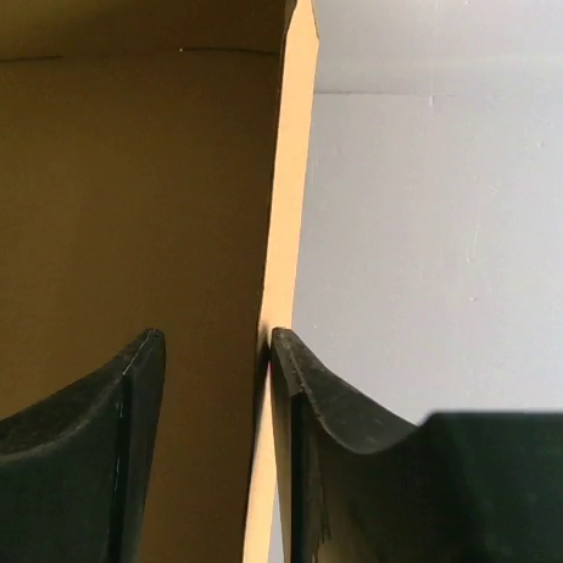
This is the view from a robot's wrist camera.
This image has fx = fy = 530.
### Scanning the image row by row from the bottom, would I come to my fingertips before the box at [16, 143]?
yes

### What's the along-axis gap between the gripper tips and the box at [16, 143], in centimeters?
11.9 cm

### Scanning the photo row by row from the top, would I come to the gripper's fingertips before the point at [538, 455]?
yes

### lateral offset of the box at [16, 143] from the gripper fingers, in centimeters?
left 9.4 cm

